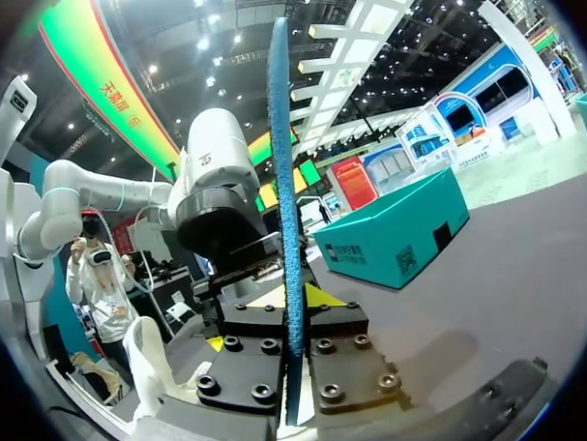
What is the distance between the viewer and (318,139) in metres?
8.175

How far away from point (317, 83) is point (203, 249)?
7.434 m

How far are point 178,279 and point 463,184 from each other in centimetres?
554.0

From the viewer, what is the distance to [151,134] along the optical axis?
4.861 m

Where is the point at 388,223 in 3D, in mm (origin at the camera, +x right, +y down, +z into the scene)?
(159, 7, 319)

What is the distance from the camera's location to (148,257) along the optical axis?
1.871 metres

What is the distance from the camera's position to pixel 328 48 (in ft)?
14.979

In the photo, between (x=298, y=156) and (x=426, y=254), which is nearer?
(x=426, y=254)

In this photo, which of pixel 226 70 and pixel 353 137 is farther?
pixel 353 137

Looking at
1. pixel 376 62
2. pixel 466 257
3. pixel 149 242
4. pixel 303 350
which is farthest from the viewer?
pixel 376 62

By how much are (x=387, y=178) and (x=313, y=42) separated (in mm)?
5423

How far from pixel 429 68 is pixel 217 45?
7.846 m

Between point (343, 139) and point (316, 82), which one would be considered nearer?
point (316, 82)

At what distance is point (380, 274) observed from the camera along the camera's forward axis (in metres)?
0.357

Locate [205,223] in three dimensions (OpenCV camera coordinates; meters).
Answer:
(-0.075, 0.003, 0.163)

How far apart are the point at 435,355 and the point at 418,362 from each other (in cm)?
2.0

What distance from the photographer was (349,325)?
73 mm

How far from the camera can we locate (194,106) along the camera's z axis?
17.033 feet

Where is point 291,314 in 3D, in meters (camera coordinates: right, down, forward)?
(-0.001, 0.040, 0.080)

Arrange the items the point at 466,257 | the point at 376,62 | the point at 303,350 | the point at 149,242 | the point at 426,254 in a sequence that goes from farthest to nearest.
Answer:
1. the point at 376,62
2. the point at 149,242
3. the point at 426,254
4. the point at 466,257
5. the point at 303,350

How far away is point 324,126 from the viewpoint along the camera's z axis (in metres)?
7.887

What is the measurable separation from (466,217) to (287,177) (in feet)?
1.705

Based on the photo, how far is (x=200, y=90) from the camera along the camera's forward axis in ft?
15.521
